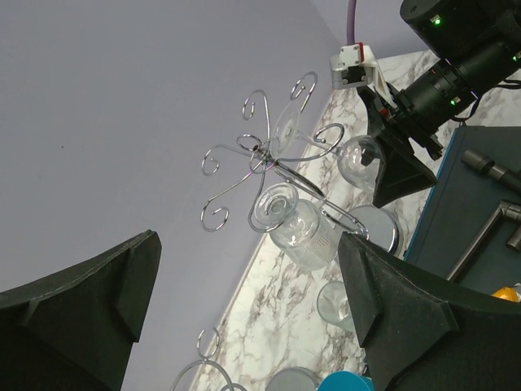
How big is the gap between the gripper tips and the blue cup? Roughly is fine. About 14 inches.
